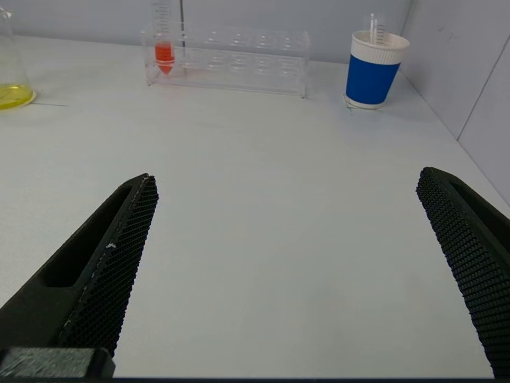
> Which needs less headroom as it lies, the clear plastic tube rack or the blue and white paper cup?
the clear plastic tube rack
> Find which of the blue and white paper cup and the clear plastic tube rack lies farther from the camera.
the clear plastic tube rack
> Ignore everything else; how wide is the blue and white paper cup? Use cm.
6.3 centimeters
